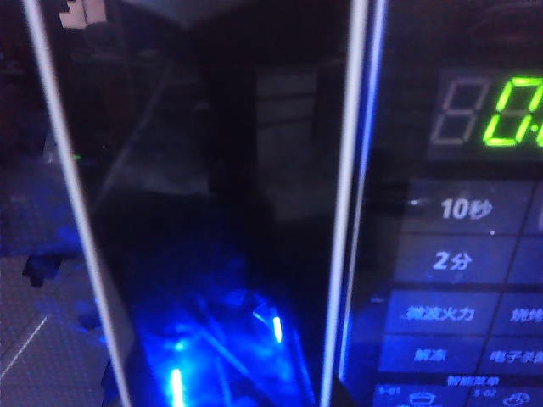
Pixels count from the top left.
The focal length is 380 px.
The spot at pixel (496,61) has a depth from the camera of 3 inches.
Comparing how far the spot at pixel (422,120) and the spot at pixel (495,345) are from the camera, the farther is the spot at pixel (495,345).
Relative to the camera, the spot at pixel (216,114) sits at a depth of 3 inches.
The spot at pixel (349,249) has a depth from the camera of 4 inches.
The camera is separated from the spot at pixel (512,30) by 3 inches.
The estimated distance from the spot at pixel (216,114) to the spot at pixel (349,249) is 2 inches.
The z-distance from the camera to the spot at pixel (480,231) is 3 inches.
